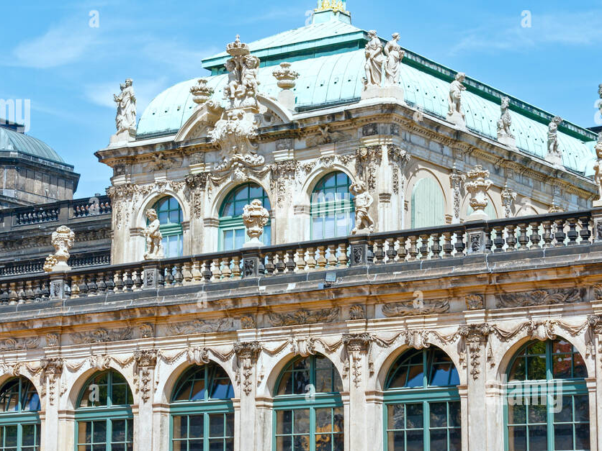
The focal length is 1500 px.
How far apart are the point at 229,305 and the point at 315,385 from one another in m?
2.68

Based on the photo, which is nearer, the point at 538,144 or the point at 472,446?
the point at 472,446

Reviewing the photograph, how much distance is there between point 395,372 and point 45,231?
1262 inches

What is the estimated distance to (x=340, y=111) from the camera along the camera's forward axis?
37368 millimetres

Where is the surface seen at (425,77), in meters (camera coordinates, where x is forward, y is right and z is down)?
(40.24, 3.34, -3.99)

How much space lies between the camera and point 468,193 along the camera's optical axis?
35.1 metres

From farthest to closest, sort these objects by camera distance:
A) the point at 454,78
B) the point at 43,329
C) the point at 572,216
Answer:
the point at 454,78 → the point at 43,329 → the point at 572,216

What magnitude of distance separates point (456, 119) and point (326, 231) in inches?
189

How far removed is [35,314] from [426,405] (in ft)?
34.3

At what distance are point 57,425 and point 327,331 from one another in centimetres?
738

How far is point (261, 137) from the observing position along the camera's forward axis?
38.7 meters

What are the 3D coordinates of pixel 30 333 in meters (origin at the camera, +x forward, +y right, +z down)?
(35.83, -6.47, 2.59)

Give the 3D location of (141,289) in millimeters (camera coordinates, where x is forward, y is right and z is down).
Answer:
(34200, -3646, 1465)

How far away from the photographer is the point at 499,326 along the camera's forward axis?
96.3ft

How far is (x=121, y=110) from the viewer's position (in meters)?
42.0

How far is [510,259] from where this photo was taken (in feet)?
96.2

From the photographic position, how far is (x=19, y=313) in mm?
35996

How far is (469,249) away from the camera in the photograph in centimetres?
3001

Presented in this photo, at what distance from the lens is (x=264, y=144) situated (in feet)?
127

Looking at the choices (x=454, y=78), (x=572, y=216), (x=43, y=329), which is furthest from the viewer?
(x=454, y=78)

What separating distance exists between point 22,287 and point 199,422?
628cm

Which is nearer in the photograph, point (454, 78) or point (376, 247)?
point (376, 247)
